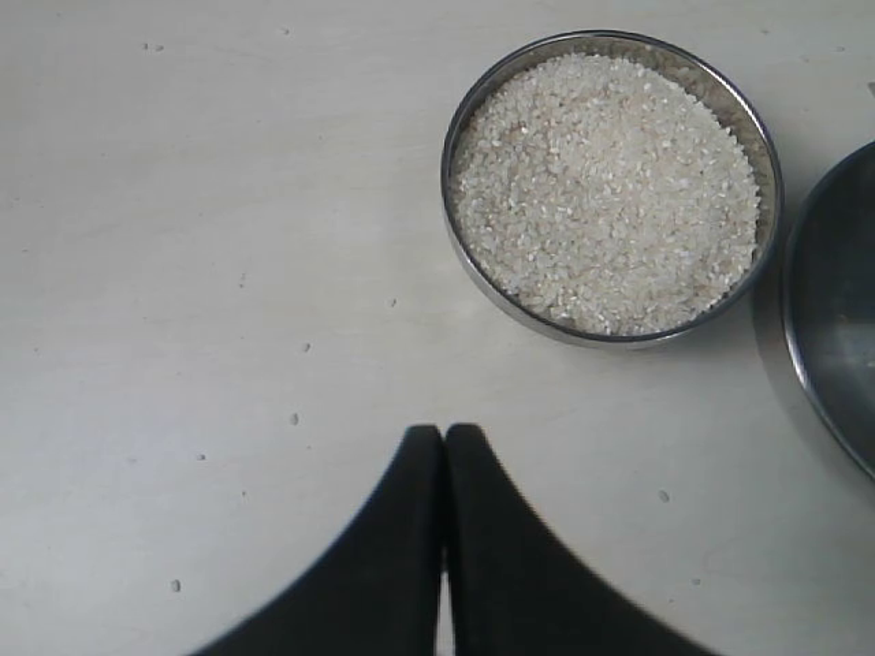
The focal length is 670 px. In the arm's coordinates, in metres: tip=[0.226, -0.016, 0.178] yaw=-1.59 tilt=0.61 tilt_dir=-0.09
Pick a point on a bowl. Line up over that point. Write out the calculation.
Bowl: at (673, 62)
Where the gripper would land: (417, 472)
Error right in the image ≈ 0.109 m
Error up in the image ≈ 0.173 m
Image right, in the arm's axes = (cos(yaw), sin(yaw)) = (cos(-1.59), sin(-1.59)) = (-0.019, -1.000)
Image up, in the arm's axes = (-sin(yaw), cos(yaw)) = (1.000, -0.019)
Move = error right · image right + error up · image up = 0.109 · (-0.019, -1.000) + 0.173 · (1.000, -0.019) = (0.171, -0.112) m
Target = tip + move = (0.226, -0.016) + (0.171, -0.112) = (0.397, -0.128) m
Distance to move = √(0.171² + (-0.112)²) = 0.204 m
Lined up to begin with (within 0.02 m)? 0.204 ≥ 0.02, so no
